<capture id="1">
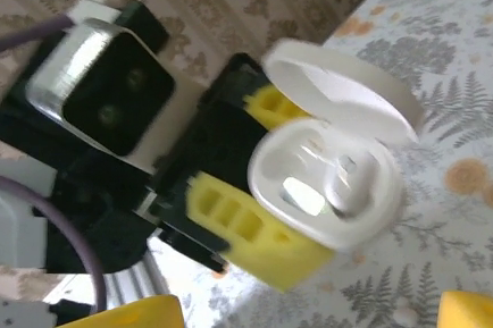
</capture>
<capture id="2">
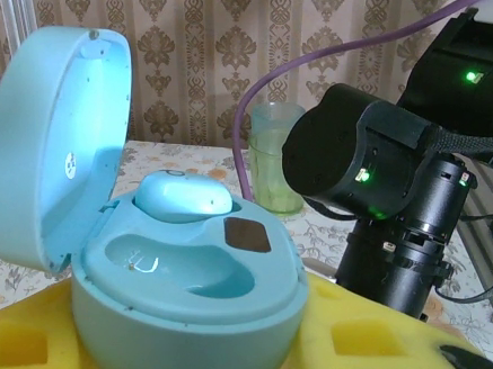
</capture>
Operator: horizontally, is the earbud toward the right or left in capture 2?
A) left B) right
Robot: A
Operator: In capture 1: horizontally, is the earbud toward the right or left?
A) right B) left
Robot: A
